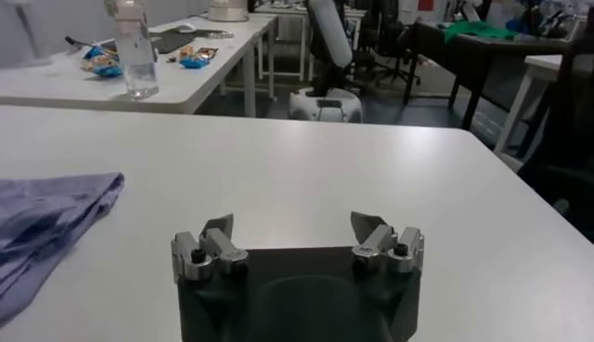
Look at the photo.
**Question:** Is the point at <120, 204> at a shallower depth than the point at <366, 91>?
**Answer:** yes

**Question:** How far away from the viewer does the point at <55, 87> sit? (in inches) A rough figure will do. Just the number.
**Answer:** 29

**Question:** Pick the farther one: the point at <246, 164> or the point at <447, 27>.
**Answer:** point at <447, 27>

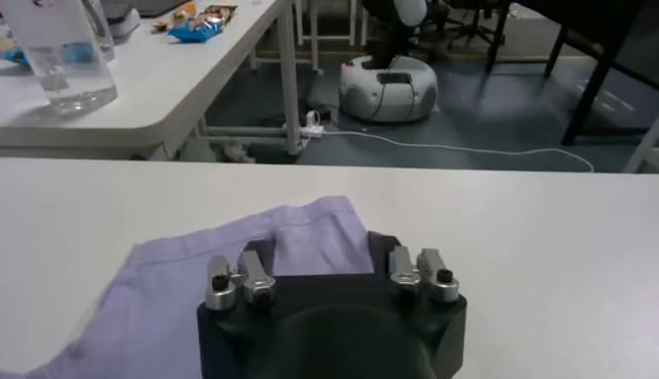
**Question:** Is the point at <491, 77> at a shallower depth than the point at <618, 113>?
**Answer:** no

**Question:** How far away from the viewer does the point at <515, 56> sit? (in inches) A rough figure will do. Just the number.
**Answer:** 94

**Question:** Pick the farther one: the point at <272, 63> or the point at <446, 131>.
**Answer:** point at <272, 63>

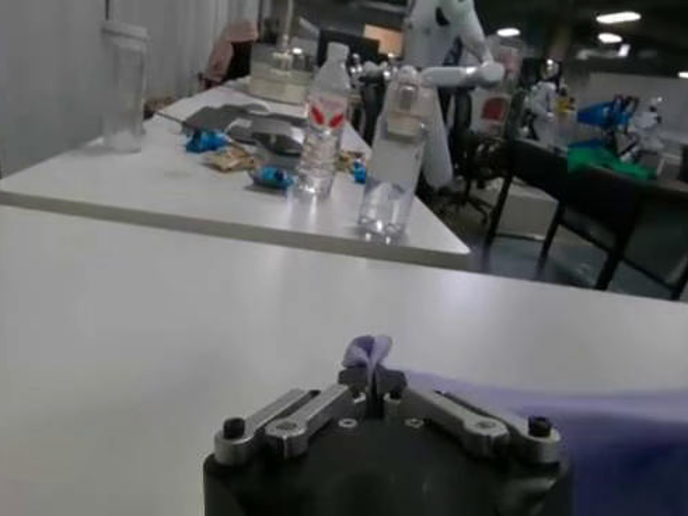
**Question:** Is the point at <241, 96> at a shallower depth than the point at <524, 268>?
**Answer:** yes

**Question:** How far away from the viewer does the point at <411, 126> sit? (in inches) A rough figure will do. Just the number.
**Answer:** 23

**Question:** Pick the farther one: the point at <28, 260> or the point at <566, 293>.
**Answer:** point at <566, 293>

